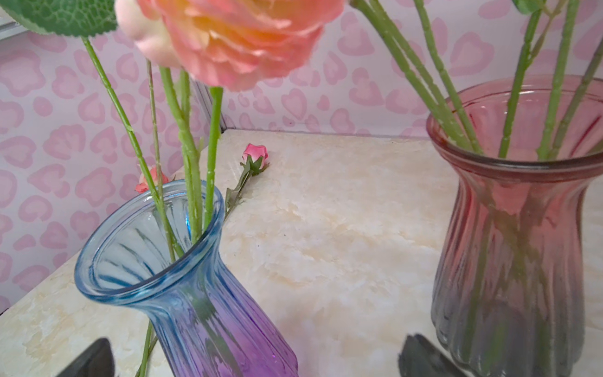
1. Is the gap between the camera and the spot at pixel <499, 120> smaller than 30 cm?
yes
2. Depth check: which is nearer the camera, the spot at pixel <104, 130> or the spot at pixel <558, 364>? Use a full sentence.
Of the spot at pixel <104, 130> and the spot at pixel <558, 364>, nearest the camera position is the spot at pixel <558, 364>.
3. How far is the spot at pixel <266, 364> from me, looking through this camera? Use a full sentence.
The camera is separated from the spot at pixel <266, 364> by 25.4 cm.
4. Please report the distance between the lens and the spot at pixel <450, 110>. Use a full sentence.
The spot at pixel <450, 110> sits 22.0 cm from the camera.
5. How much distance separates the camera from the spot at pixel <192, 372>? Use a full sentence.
The spot at pixel <192, 372> lies at roughly 22.0 cm from the camera.
